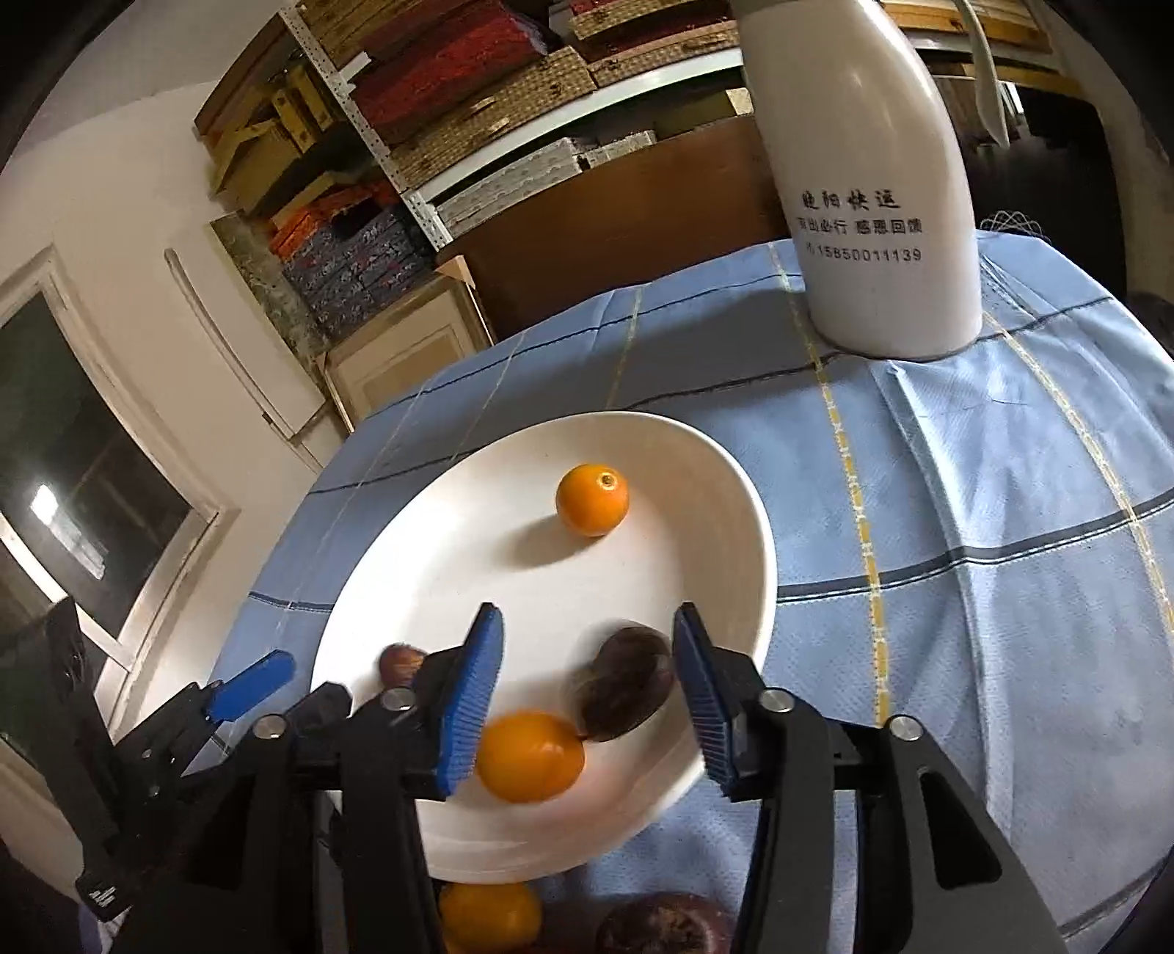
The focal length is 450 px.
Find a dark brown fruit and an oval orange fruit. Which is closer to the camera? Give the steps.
Dark brown fruit: pixel (625, 684), depth: about 13.9 cm
Oval orange fruit: pixel (593, 492), depth: about 22.0 cm
Depths: 13.9 < 22.0
Closer to the camera: dark brown fruit
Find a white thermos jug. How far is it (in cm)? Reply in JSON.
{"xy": [902, 213], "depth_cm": 16.2}
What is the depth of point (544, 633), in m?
0.209
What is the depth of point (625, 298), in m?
0.479
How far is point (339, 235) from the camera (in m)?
1.084
